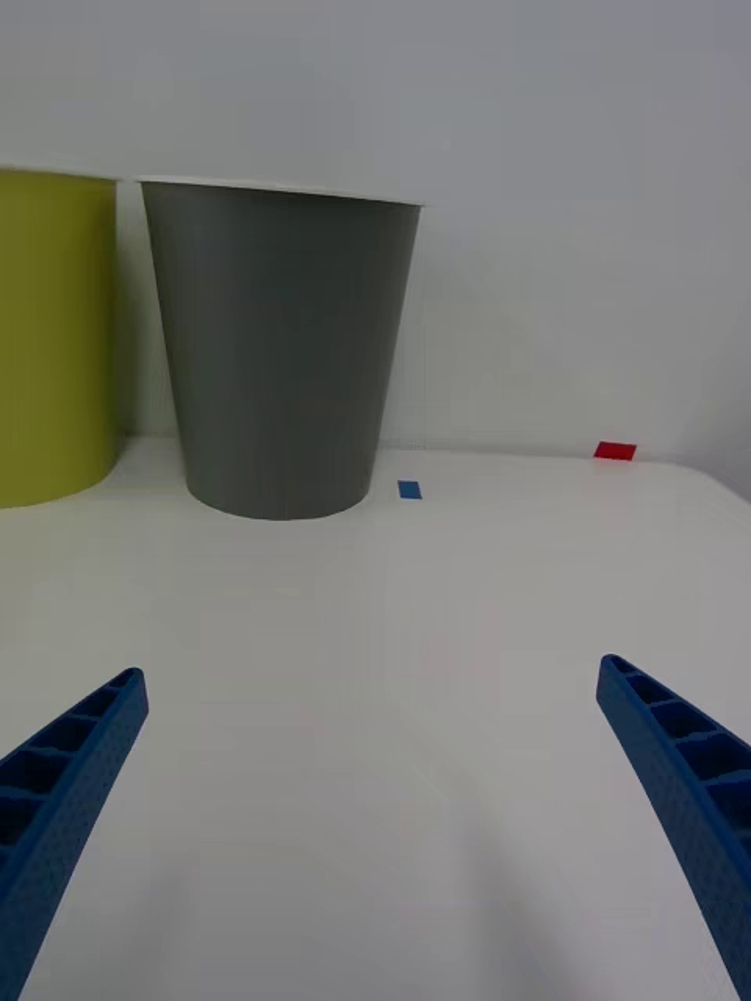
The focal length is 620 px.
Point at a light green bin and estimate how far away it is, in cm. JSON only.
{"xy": [57, 337], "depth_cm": 41.8}
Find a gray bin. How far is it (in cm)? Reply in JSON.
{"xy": [282, 343], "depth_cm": 40.3}
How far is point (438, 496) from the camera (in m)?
0.54
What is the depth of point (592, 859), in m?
0.24
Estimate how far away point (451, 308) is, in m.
0.59
